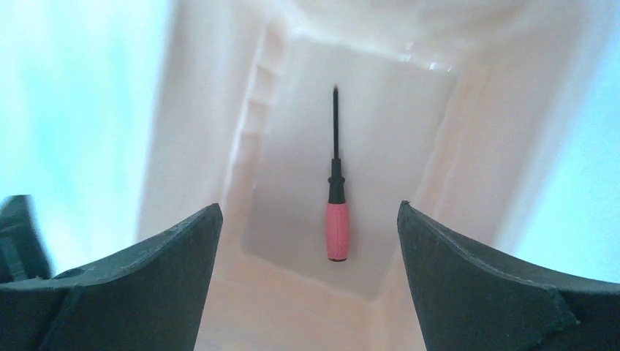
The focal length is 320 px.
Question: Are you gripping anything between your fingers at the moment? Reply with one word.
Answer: No

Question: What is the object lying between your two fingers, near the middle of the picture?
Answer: It is a screwdriver.

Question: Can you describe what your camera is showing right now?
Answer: I'm looking down into a pale, whitish bin with a single screwdriver with a reddish-pink handle and a dark shaft lying on its floor. My two dark gripper fingers reach in from the lower left and lower right, and the surface outside the bin looks light blue.

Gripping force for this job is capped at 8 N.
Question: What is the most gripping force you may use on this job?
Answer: I may use at most 8 N of gripping force.

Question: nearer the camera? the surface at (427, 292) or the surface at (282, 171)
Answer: The surface at (427, 292), by the look of it.

